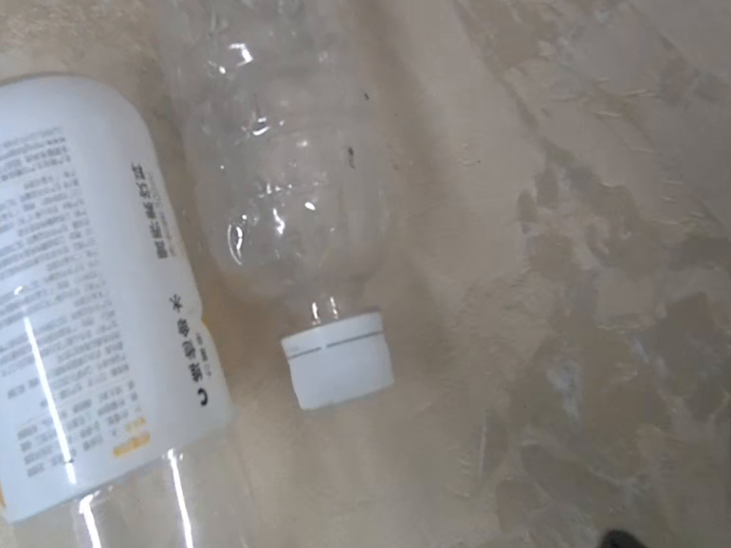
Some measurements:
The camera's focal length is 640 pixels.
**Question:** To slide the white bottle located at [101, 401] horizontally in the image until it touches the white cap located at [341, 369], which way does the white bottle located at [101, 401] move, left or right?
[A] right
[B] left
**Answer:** A

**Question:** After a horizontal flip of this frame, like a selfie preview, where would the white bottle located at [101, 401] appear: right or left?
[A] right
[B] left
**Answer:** A

